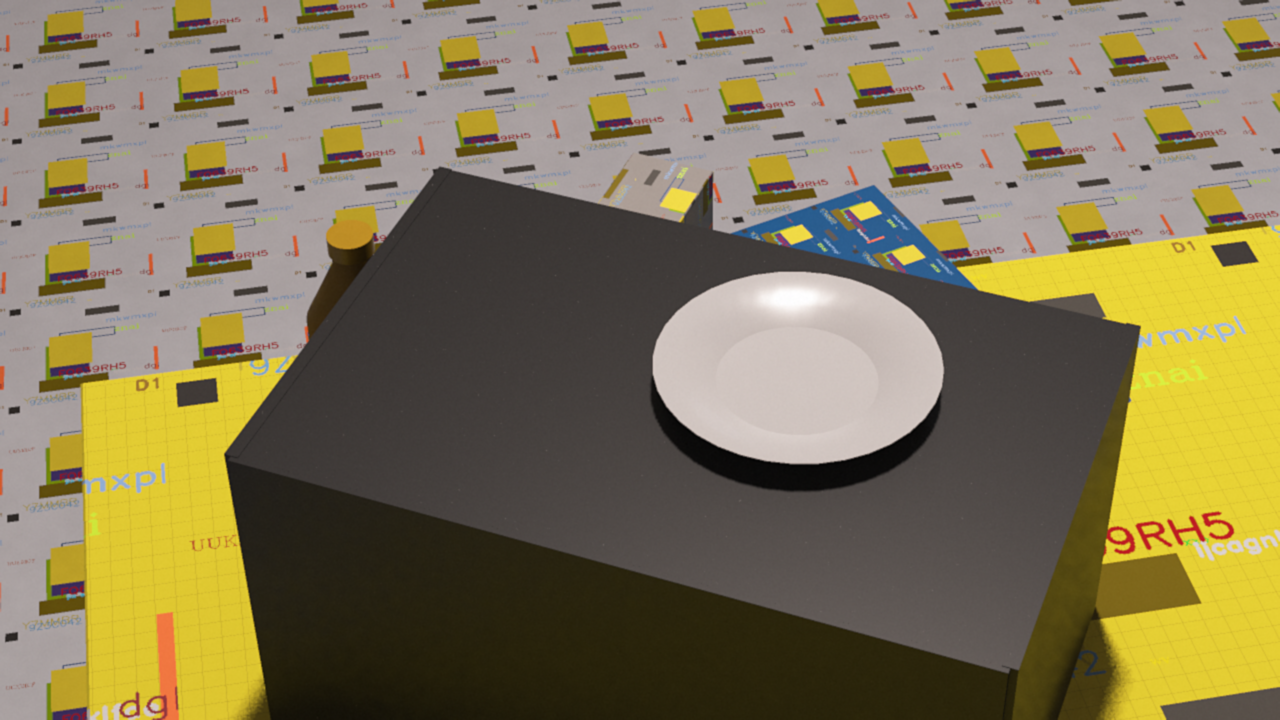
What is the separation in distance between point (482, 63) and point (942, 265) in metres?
1.717

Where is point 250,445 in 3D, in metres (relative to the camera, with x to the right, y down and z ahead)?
(-0.219, 0.048, 1.349)

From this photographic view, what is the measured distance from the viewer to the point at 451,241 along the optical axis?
1.486 meters

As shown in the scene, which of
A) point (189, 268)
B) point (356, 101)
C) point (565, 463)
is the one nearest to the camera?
point (565, 463)

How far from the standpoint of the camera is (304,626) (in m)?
1.412

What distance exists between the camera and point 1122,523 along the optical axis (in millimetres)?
1632

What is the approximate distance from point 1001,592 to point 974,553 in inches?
1.21

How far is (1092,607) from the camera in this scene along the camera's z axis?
1.555 metres

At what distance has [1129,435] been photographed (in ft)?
5.571

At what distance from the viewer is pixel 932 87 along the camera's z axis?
326.2cm

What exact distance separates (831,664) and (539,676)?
187 mm

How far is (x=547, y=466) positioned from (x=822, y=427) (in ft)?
0.513

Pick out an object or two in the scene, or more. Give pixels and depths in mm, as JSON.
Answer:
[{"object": "plate", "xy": [798, 367], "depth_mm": 1387}]

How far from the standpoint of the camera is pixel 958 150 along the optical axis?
10.344 ft

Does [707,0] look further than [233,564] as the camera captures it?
Yes

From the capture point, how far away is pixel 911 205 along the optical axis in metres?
3.065

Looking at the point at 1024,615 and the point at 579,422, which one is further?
the point at 579,422

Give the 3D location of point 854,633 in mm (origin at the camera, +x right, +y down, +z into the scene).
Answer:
(111, 141, 1238)
